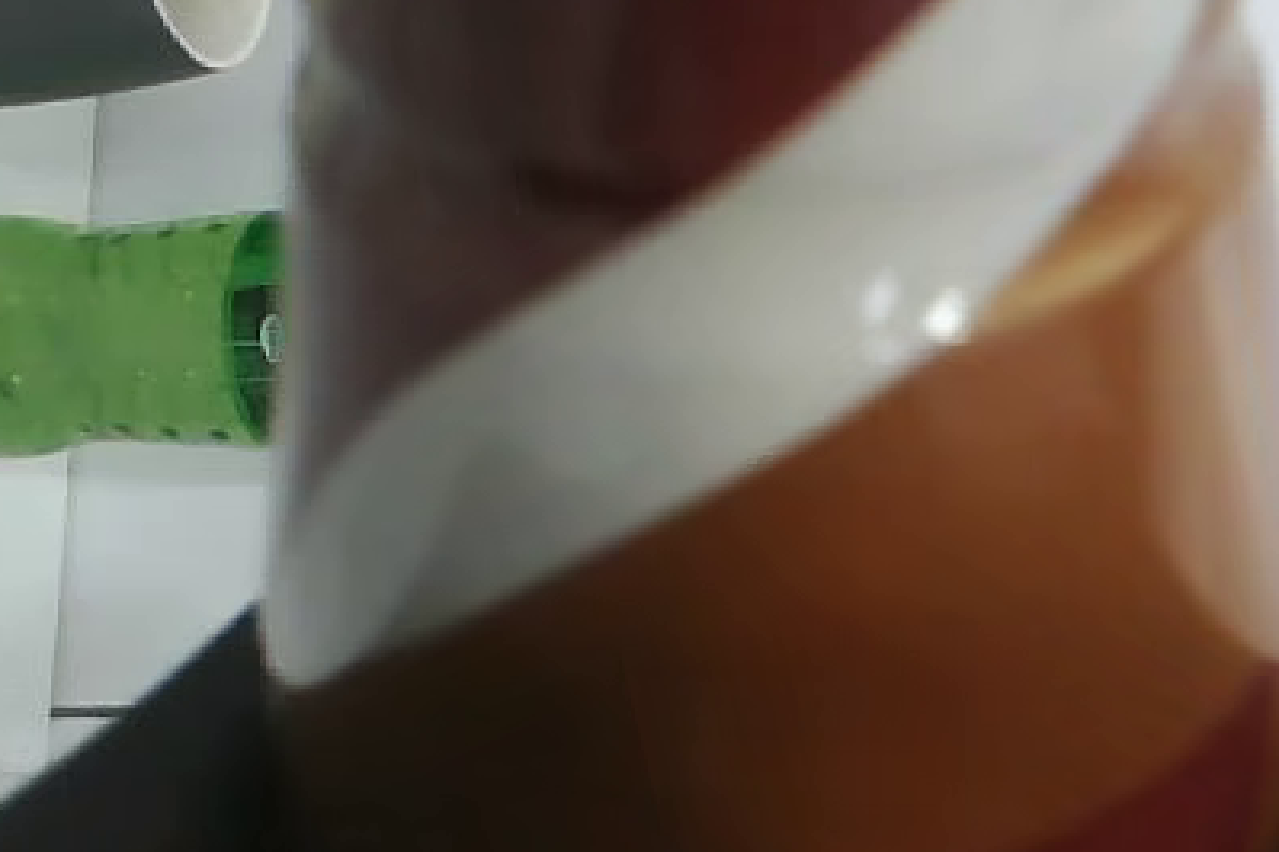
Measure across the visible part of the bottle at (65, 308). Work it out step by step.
Physical span ≈ 5.5 cm
Endpoints: (65, 225), (65, 446)
Apparent span = 446 − 225 = 221 px
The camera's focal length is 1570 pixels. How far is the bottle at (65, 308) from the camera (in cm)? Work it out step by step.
Distance from the camera = focal length × physical span / apparent span = 1570 × 5.5 / 221 = 39.1 cm
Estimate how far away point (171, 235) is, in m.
0.39
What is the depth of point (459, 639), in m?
0.07
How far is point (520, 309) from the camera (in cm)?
6.9
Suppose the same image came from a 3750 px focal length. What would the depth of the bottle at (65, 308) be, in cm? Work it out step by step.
Distance from the camera = focal length × physical span / apparent span = 3750 × 5.5 / 221 = 93.3 cm
